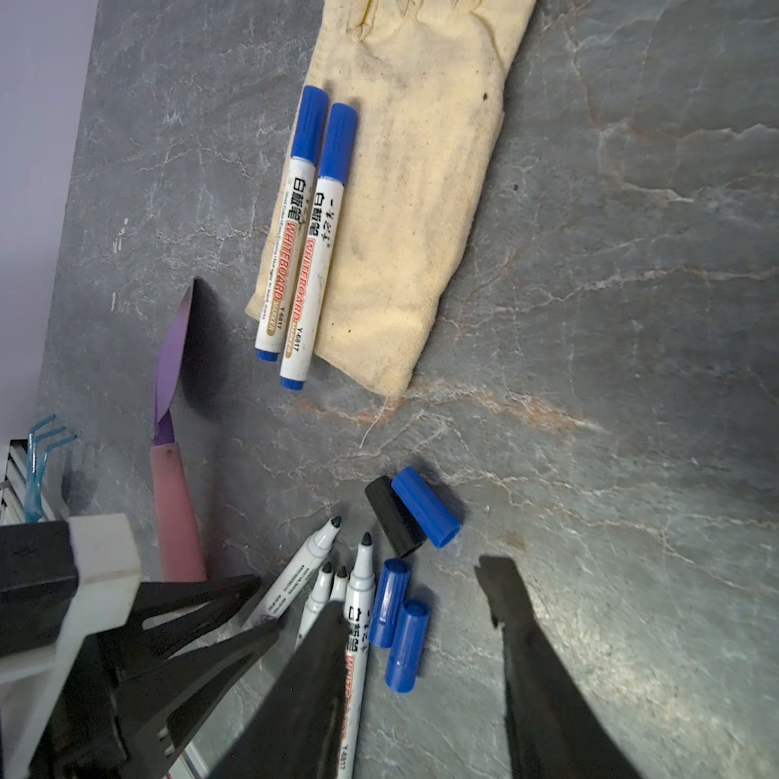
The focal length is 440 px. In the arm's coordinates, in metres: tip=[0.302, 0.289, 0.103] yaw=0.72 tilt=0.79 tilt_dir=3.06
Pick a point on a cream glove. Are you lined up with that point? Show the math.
Cream glove: pixel (413, 60)
Going straight down, the gripper lands at: (552, 528)
Offset right in the picture ≈ -0.054 m
Offset up in the picture ≈ 0.191 m
Picture right, in the arm's axes = (cos(yaw), sin(yaw)) = (cos(0.72), sin(0.72)) = (0.752, 0.659)
Picture up, in the arm's axes = (-sin(yaw), cos(yaw)) = (-0.659, 0.752)
Move = offset right · picture right + offset up · picture up = -0.054 · (0.752, 0.659) + 0.191 · (-0.659, 0.752) = (-0.166, 0.108) m
Goal = tip + move = (0.302, 0.289) + (-0.166, 0.108) = (0.136, 0.397) m
Length of the move = √((-0.166)² + 0.108²) = 0.198 m
Lined up (within 0.02 m)? 0.198 ≥ 0.02, so no
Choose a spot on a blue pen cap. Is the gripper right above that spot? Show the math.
Blue pen cap: pixel (314, 104)
Going straight down, the gripper lands at: (552, 528)
Offset right in the picture ≈ -0.113 m
Offset up in the picture ≈ 0.191 m
Picture right, in the arm's axes = (cos(yaw), sin(yaw)) = (cos(0.72), sin(0.72)) = (0.752, 0.659)
Picture up, in the arm's axes = (-sin(yaw), cos(yaw)) = (-0.659, 0.752)
Move = offset right · picture right + offset up · picture up = -0.113 · (0.752, 0.659) + 0.191 · (-0.659, 0.752) = (-0.211, 0.069) m
Goal = tip + move = (0.302, 0.289) + (-0.211, 0.069) = (0.091, 0.358) m
Length of the move = √((-0.211)² + 0.069²) = 0.222 m
Lined up (within 0.02 m)? 0.222 ≥ 0.02, so no
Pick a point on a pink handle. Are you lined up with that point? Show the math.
Pink handle: pixel (184, 566)
Going straight down, the gripper lands at: (552, 528)
Offset right in the picture ≈ -0.234 m
Offset up in the picture ≈ -0.050 m
Picture right, in the arm's axes = (cos(yaw), sin(yaw)) = (cos(0.72), sin(0.72)) = (0.752, 0.659)
Picture up, in the arm's axes = (-sin(yaw), cos(yaw)) = (-0.659, 0.752)
Move = offset right · picture right + offset up · picture up = -0.234 · (0.752, 0.659) + (-0.050) · (-0.659, 0.752) = (-0.143, -0.192) m
Goal = tip + move = (0.302, 0.289) + (-0.143, -0.192) = (0.159, 0.097) m
Length of the move = √((-0.143)² + (-0.192)²) = 0.239 m
Lined up (within 0.02 m)? 0.239 ≥ 0.02, so no
